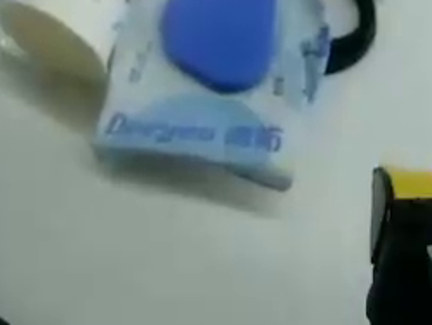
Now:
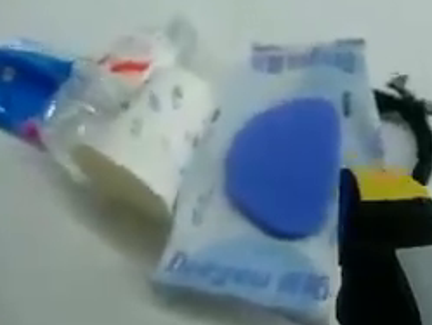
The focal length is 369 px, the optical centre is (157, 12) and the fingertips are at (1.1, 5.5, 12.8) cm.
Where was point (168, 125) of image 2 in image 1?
out of view
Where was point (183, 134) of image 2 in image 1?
out of view
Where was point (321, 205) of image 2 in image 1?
[263, 59]
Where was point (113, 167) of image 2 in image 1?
[42, 21]
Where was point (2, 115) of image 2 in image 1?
out of view
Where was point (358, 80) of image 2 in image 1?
out of view
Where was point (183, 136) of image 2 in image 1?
out of view
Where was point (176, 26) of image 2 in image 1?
out of view
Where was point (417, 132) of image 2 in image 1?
out of view
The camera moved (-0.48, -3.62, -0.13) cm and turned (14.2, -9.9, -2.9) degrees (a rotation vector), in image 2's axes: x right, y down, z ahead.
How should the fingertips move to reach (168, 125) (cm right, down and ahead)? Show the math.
In image 1: out of view, so can't triangulate
Estimated depth: about 21.0 cm
Right of the camera: about 0.7 cm
Down from the camera: about 6.6 cm
Offset = (right, down, depth) - fingertips = (0.7, 6.6, 21.0) - (1.1, 5.5, 12.8) = (-0.4, 1.1, 8.2) cm
Would the fingertips close on that exact spot? no
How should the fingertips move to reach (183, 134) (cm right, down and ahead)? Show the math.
In image 1: out of view, so can't triangulate
Estimated depth: about 21.3 cm
Right of the camera: about 1.6 cm
Down from the camera: about 7.4 cm
Offset = (right, down, depth) - fingertips = (1.6, 7.4, 21.3) - (1.1, 5.5, 12.8) = (0.5, 1.9, 8.5) cm
Would the fingertips close on that exact spot? no
